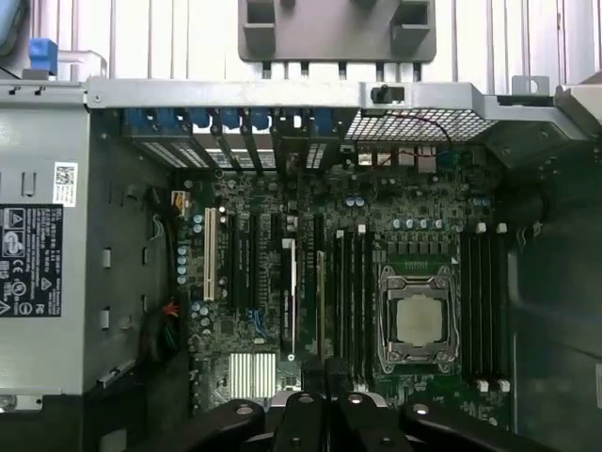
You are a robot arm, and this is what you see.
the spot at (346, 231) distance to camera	14.0 in
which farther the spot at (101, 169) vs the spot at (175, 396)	the spot at (175, 396)
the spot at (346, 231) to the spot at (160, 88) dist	8.1 in
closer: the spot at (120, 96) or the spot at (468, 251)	the spot at (120, 96)
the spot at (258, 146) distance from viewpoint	11.2 in
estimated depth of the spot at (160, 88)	8.3 in
